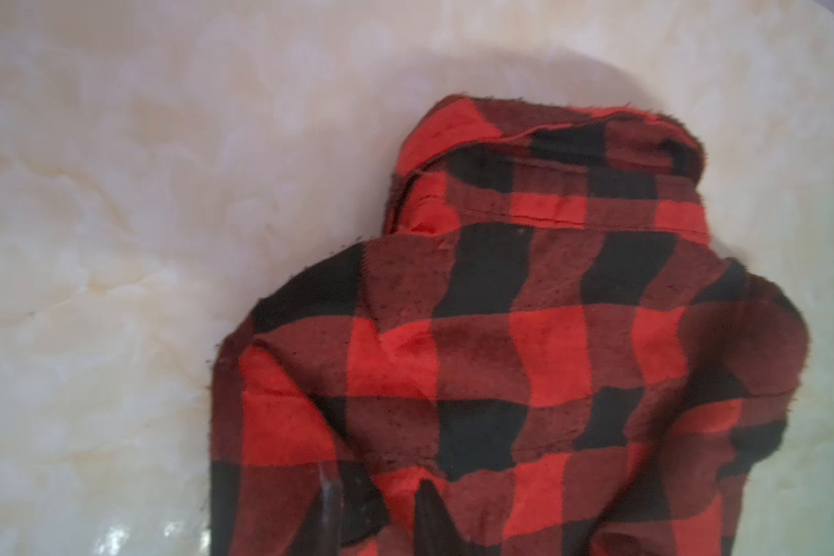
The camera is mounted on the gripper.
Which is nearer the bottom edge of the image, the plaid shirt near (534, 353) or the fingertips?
The fingertips.
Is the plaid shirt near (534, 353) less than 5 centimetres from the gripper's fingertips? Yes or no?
No.
